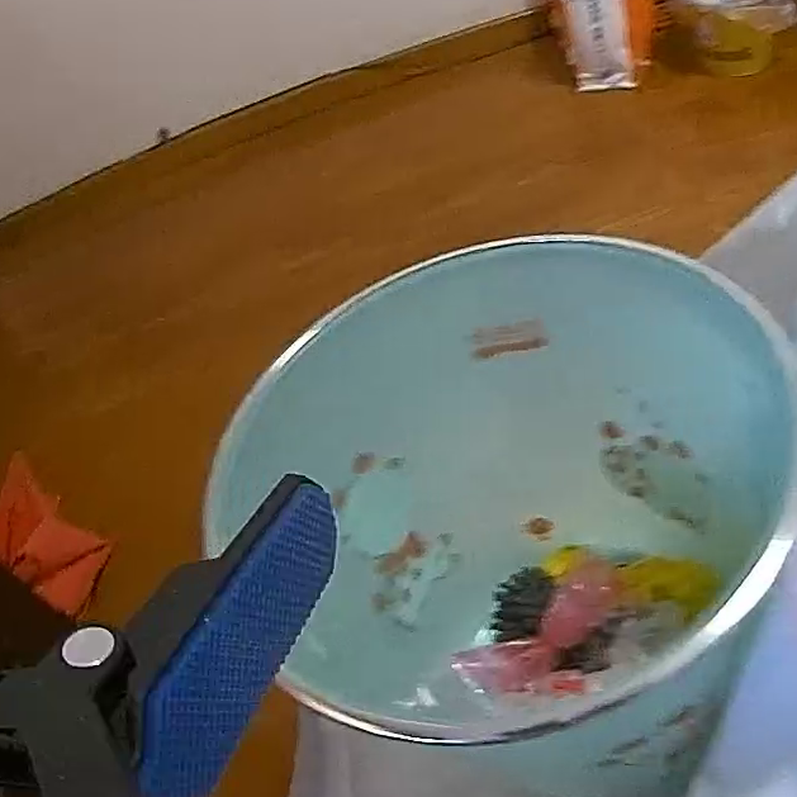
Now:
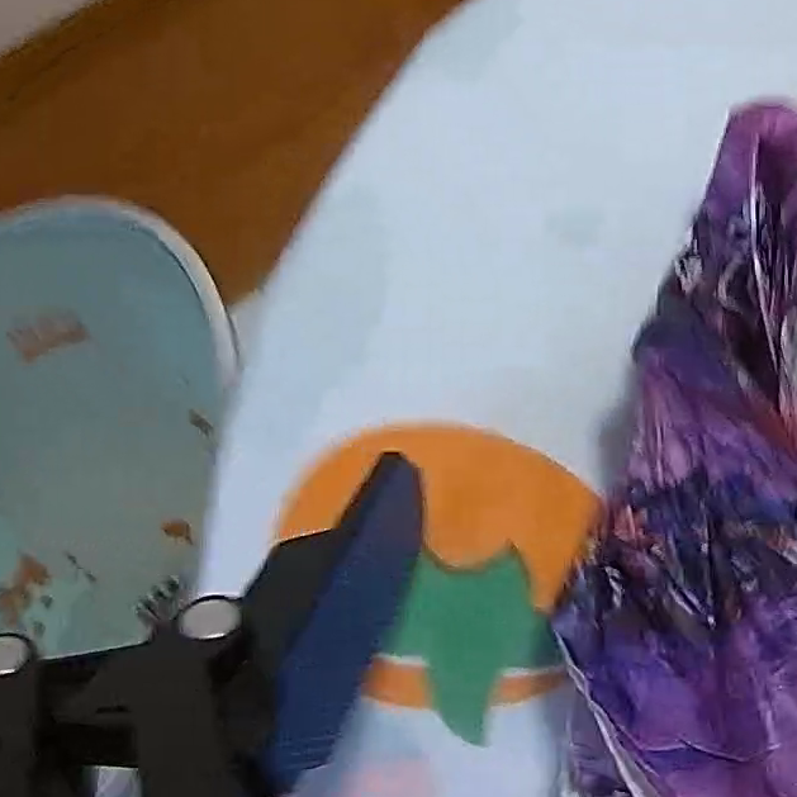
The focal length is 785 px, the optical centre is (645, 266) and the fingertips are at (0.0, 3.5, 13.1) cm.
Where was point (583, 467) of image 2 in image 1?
out of view
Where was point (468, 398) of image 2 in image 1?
out of view
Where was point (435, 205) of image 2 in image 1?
out of view
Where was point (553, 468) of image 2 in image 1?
out of view
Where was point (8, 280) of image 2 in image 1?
[490, 290]
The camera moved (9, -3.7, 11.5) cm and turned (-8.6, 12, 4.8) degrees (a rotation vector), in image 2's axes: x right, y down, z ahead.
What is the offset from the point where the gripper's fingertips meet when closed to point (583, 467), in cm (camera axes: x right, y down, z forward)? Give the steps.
Match in image 1: out of view, so can't triangulate
Depth ≈ 13.6 cm
Right of the camera = (x − centre x) × depth / focal length = (583 − 645) × 13.6 / 785 = -1.1 cm
Down from the camera = (y − centre y) × depth / focal length = (467 − 266) × 13.6 / 785 = 3.5 cm
Offset = (right, down, depth) − fingertips = (-1.1, 3.5, 13.6) − (0.0, 3.5, 13.1) = (-1.1, 0.0, 0.5) cm
Between the fingers? maybe
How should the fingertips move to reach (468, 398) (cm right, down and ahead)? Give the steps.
Match in image 1: out of view, so can't triangulate
Depth ≈ 14.6 cm
Right of the camera = (x − centre x) × depth / focal length = (468 − 645) × 14.6 / 785 = -3.3 cm
Down from the camera = (y − centre y) × depth / focal length = (398 − 266) × 14.6 / 785 = 2.5 cm
Offset = (right, down, depth) − fingertips = (-3.3, 2.5, 14.6) − (0.0, 3.5, 13.1) = (-3.3, -1.0, 1.5) cm
Between the fingers? no
